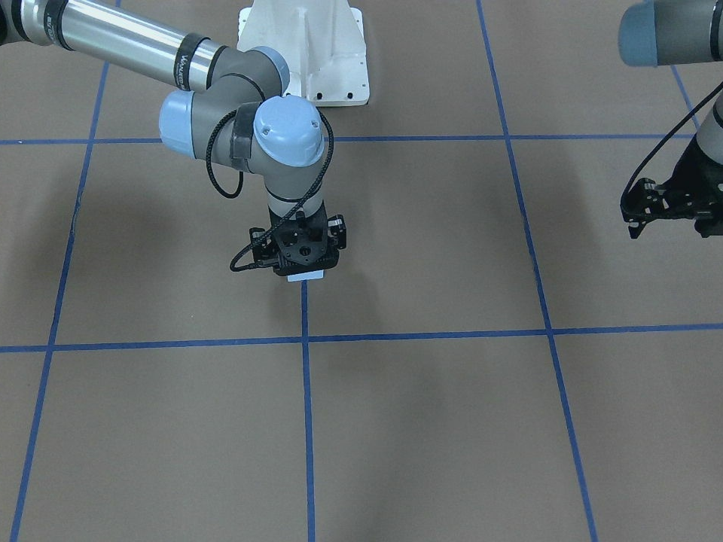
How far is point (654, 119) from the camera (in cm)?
106.5
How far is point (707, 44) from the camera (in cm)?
56.9
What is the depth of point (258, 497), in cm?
73.5
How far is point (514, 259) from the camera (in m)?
0.92
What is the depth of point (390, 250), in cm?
90.8
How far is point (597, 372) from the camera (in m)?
0.84
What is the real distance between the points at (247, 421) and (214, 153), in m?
0.40
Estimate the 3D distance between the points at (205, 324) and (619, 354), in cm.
67.5
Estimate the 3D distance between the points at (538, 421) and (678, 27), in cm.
55.2
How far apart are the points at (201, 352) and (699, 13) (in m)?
0.77
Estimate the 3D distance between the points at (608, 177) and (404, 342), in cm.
53.3
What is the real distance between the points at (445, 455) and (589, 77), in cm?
84.5
